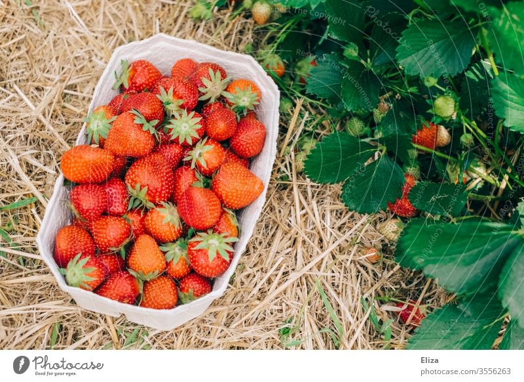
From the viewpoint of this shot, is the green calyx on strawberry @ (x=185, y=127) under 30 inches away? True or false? True
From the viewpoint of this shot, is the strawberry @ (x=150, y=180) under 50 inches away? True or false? True
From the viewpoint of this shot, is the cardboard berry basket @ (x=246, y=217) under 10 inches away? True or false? False
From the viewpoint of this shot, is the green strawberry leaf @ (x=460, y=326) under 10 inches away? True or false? False
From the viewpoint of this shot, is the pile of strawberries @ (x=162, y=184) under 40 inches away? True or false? True
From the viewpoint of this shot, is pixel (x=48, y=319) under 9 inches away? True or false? False
